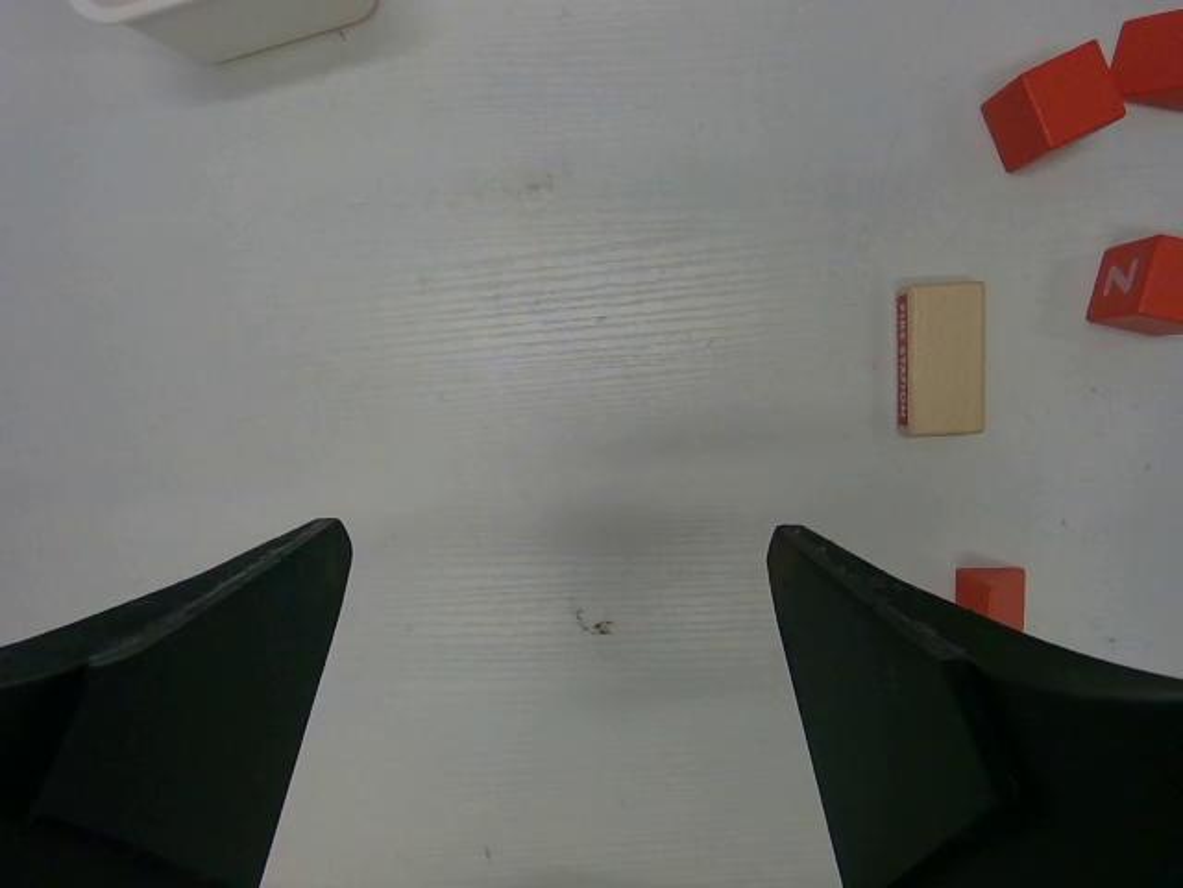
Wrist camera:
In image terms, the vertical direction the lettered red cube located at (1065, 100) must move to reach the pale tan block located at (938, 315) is down.
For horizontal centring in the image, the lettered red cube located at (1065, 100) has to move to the left.
